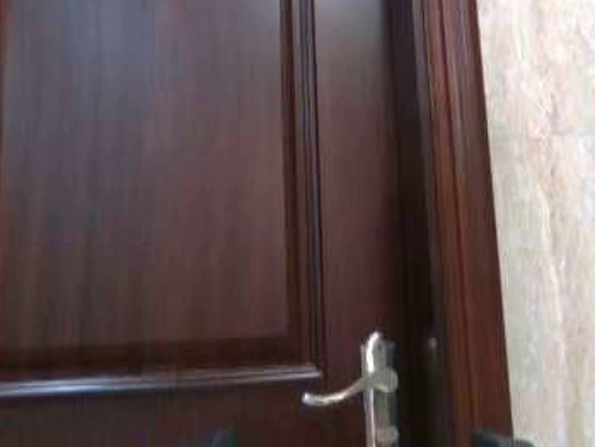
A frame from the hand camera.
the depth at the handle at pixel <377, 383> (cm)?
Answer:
About 66.7 cm.
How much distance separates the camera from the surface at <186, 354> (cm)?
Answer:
About 68.0 cm.
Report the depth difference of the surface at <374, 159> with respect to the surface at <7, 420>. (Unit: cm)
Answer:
About 10.0 cm.
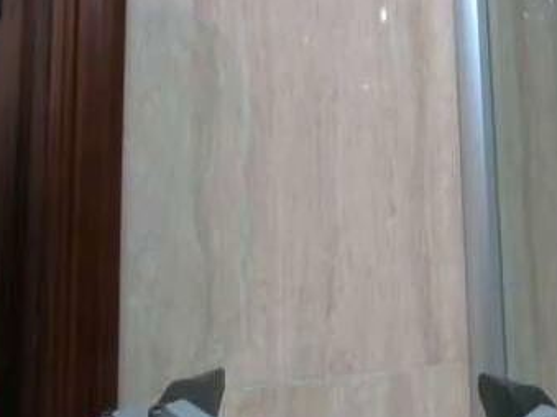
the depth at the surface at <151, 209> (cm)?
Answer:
About 52.7 cm.
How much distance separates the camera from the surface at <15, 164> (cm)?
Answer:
About 54.9 cm.
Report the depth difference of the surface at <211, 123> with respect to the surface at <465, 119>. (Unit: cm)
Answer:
About -19.4 cm.
